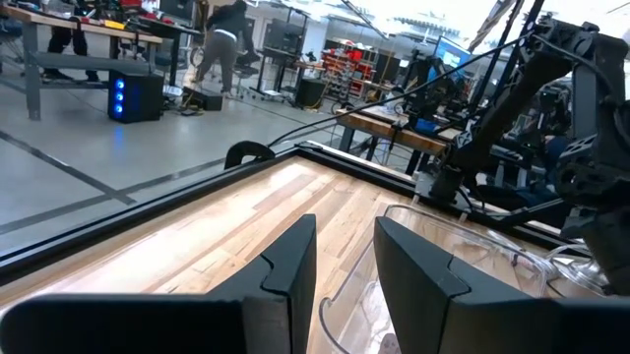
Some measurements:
1. Can you tell how far the spot at (117, 29) is from the camera? A rough figure will do. Write numbers in words.
Two hundred sixty-nine centimetres.
2. Can you tell how far the spot at (125, 177) is from the camera? A rough figure will do. Write numbers in words.
Two hundred fifty-six centimetres.
3. Can you tell how far the spot at (329, 193) is from the camera? A rough figure will do. Write numbers in words.
Sixty-eight centimetres.
4. Can you tell how far the spot at (23, 183) is from the camera? A rough figure will do. Write numbers in words.
Two hundred fifteen centimetres.
5. Can you tell how far the spot at (309, 98) is from the camera? A rough figure will do. Write numbers in words.
Five hundred five centimetres.
6. Can you tell how far the spot at (348, 246) is from the camera? A rough figure will do. Write numbers in words.
Fifty centimetres.
7. How far is the spot at (585, 221) from me, looking through this camera? A rough figure will do. Write numbers in words.
Thirty-five centimetres.
